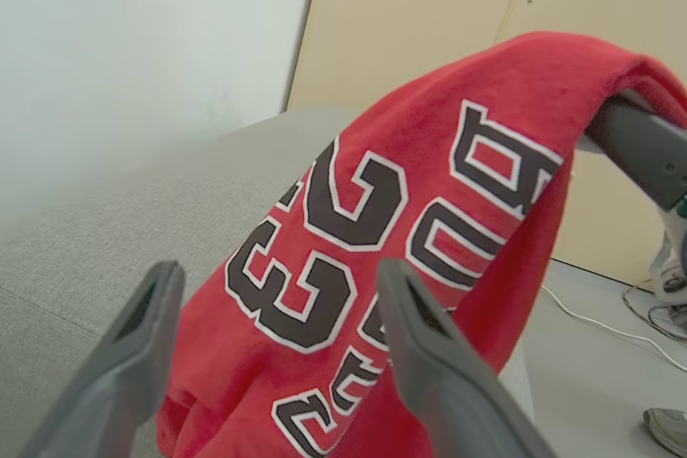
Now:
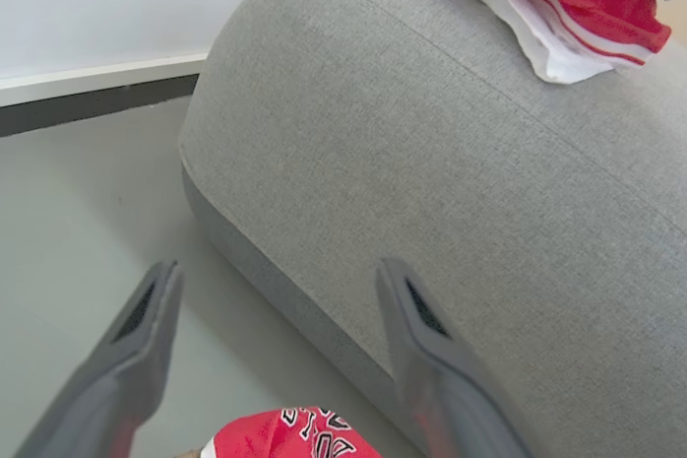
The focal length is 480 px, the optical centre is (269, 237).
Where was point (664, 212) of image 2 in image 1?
hidden
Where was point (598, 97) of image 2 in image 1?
hidden
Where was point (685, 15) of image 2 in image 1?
hidden
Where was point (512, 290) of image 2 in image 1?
out of view
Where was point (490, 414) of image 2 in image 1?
on the gripper
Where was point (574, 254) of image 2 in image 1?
out of view
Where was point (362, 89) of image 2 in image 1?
[17, 369]
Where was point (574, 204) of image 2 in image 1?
hidden
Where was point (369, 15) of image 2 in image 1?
[9, 306]
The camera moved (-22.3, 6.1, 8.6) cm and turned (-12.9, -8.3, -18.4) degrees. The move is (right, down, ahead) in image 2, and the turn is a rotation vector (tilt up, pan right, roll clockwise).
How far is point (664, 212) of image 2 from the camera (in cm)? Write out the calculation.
In image 1: hidden, so can't triangulate
Estimated depth ≈ 28.5 cm
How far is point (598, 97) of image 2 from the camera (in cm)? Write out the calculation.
In image 1: hidden, so can't triangulate
Estimated depth ≈ 32.0 cm
